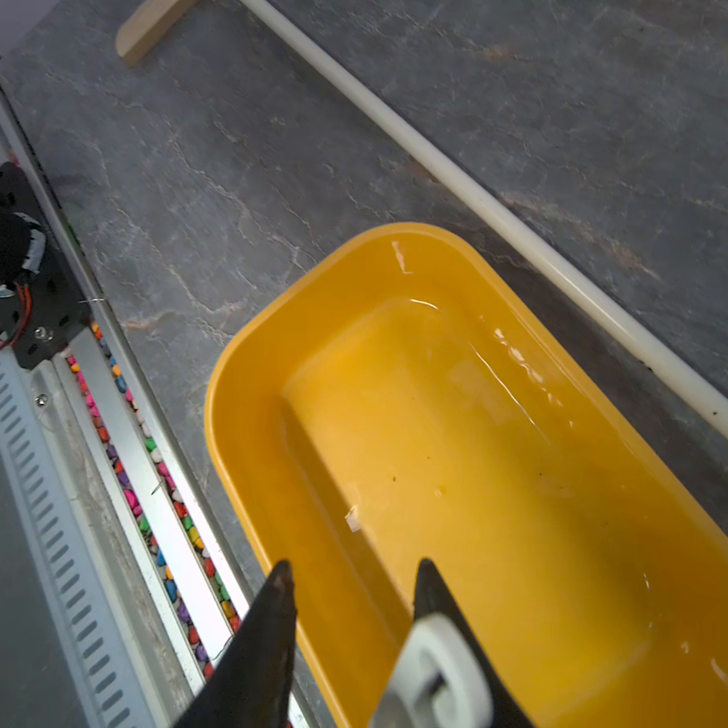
the yellow plastic tub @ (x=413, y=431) lateral offset from the gripper axis - 4 centimetres right.
end effector to the yellow plastic tub axial - 14 centimetres.
